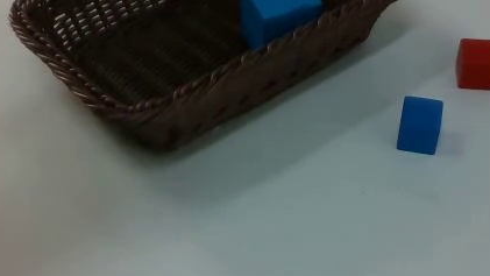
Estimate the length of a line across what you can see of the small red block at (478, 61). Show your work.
True span ~ 3.9 cm
Opposite edges: (478, 40), (478, 89)
Span in the image = 89 - 40 = 49 px
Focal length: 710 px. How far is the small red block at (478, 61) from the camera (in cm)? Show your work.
Depth = focal length * true span / span in the image = 710 * 3.9 / 49 = 56.5 cm
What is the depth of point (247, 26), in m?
0.588
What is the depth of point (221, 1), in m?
0.652
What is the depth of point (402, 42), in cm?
62.2
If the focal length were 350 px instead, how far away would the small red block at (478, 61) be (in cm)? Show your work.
Depth = focal length * true span / span in the image = 350 * 3.9 / 49 = 27.9 cm
